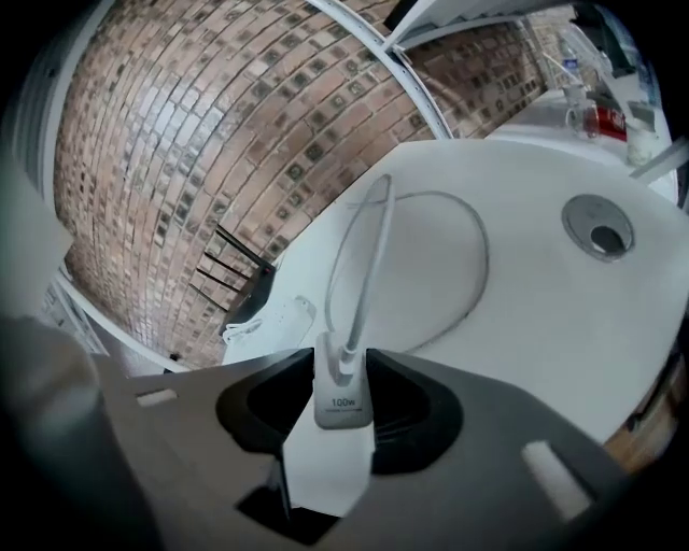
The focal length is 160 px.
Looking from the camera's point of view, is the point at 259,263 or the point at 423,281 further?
the point at 259,263

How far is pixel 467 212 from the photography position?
0.131m

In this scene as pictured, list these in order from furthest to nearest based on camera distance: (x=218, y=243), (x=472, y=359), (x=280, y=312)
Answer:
1. (x=218, y=243)
2. (x=280, y=312)
3. (x=472, y=359)

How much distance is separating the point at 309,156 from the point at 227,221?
342 millimetres

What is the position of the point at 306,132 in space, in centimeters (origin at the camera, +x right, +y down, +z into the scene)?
(-10.3, -38.0, 36.3)

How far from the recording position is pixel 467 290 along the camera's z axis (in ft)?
0.325

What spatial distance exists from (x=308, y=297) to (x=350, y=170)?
0.399 m

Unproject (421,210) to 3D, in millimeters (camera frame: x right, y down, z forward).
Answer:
(95, -74, 181)

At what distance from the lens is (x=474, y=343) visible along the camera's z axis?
0.078 meters

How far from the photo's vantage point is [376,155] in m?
0.421

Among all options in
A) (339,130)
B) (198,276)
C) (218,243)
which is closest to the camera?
(339,130)

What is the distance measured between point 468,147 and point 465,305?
0.254 meters

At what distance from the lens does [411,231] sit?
0.173 meters

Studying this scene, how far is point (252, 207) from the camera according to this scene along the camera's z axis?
1.520 feet

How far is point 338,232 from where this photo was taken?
0.314m

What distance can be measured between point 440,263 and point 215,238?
671 mm

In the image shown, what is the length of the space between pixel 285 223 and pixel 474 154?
0.515 m

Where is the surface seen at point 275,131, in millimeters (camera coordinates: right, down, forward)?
(-188, -382, 346)

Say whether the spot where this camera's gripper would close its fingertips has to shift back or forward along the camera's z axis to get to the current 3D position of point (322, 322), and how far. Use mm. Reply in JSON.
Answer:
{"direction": "forward", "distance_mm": 85}

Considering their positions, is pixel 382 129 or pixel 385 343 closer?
pixel 385 343

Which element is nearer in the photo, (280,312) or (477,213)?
(477,213)

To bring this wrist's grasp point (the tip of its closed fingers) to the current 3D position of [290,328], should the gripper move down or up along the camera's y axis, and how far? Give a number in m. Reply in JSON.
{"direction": "down", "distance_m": 0.025}

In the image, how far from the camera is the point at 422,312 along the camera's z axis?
0.378 feet

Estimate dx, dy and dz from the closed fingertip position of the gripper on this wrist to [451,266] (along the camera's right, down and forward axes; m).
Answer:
(0.095, -0.057, 0.012)

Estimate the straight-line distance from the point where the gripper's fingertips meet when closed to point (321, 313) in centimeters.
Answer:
10.0

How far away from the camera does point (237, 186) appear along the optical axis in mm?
416

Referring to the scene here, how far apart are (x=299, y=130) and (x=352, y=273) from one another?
43.5 centimetres
